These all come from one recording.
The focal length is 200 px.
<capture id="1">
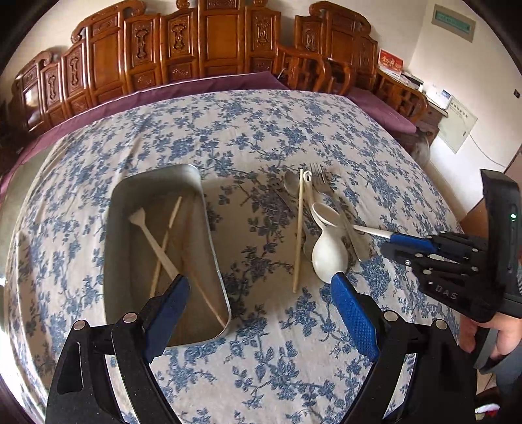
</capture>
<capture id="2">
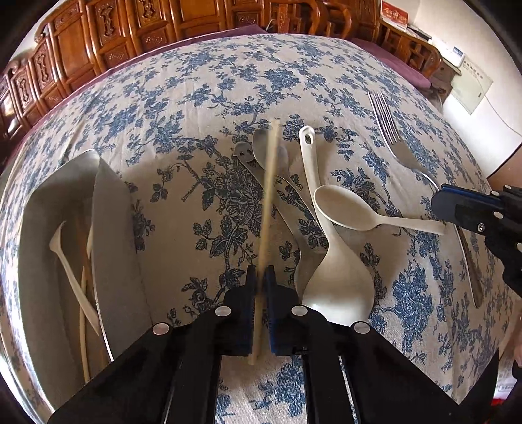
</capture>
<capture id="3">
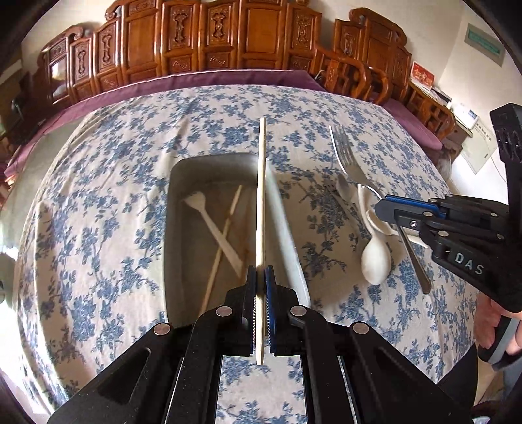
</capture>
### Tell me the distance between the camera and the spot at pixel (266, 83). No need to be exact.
around 76 cm

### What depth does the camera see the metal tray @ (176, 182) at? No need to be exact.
around 22 cm

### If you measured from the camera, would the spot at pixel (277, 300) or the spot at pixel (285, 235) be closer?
the spot at pixel (277, 300)

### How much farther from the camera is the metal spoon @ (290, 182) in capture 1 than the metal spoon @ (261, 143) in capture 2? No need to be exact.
13 cm

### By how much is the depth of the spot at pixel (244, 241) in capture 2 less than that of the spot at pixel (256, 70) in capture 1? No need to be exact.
81 cm

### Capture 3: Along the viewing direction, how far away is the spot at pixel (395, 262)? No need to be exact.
around 24 cm

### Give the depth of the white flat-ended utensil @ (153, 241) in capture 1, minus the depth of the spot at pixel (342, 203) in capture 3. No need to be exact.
-7 cm

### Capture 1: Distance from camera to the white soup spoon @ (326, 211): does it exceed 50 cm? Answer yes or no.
no

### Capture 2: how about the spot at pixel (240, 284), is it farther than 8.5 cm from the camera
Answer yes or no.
yes

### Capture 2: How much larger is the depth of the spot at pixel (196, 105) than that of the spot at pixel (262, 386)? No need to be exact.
around 10 cm

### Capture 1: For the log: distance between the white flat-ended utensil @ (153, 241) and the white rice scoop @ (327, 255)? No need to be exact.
around 21 cm

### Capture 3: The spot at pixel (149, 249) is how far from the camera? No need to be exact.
around 22 cm

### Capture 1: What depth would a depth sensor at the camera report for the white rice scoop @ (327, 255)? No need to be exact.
around 22 cm

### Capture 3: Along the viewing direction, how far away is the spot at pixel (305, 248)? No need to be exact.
around 24 cm

